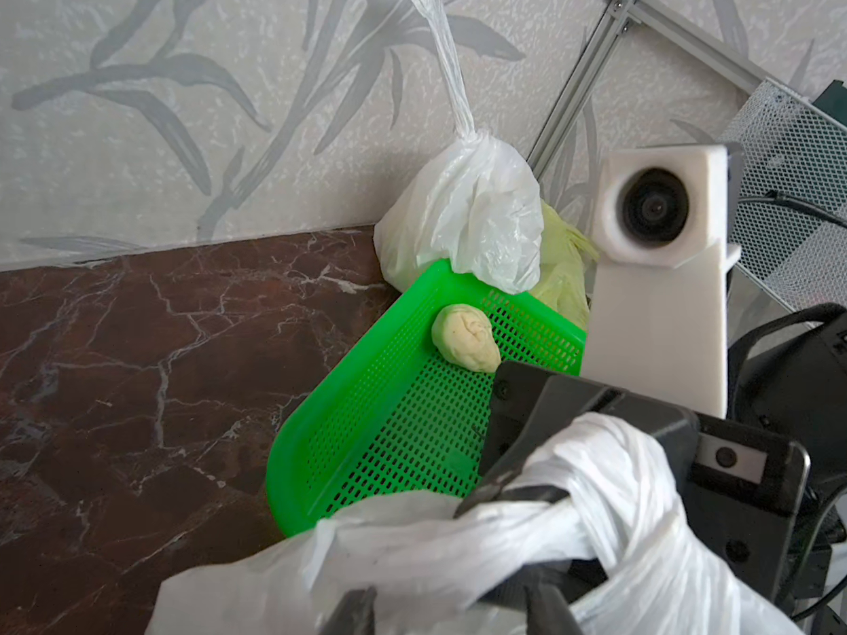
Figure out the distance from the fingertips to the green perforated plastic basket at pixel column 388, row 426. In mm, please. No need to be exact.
The gap from the gripper tips to the green perforated plastic basket is around 373 millimeters.
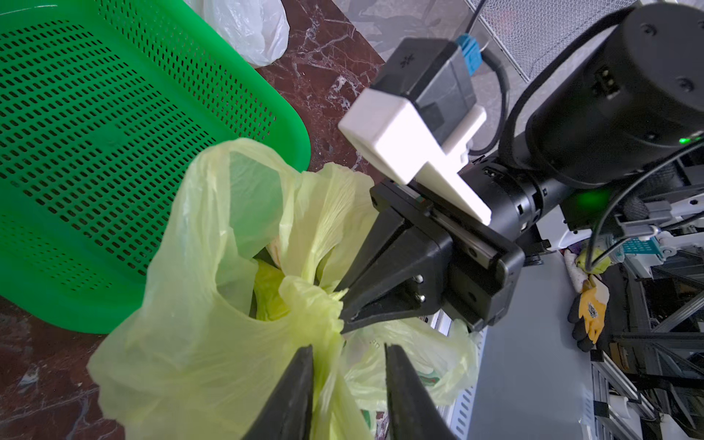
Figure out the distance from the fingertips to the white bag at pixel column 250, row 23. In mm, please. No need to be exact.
The gap from the gripper tips to the white bag at pixel column 250, row 23 is around 356 millimeters.
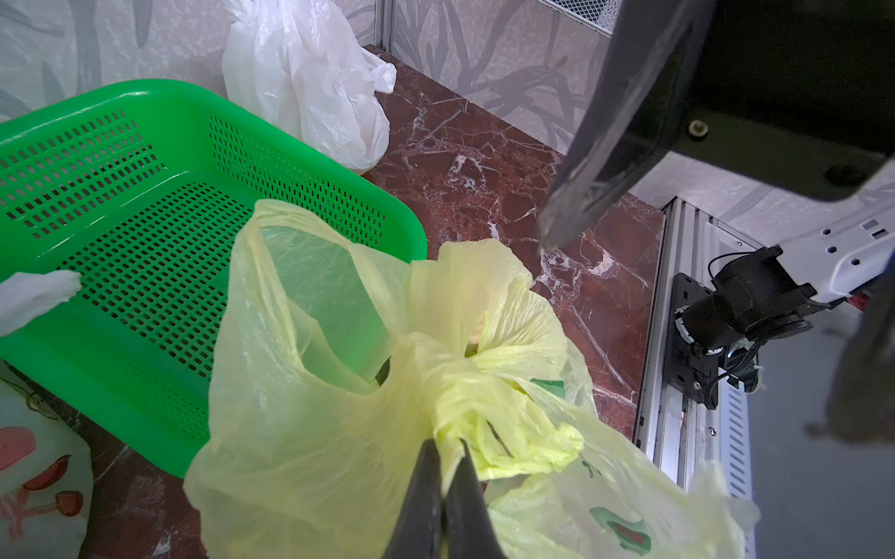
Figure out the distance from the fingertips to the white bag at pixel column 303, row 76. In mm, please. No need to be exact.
The gap from the gripper tips to the white bag at pixel column 303, row 76 is around 382 millimeters.
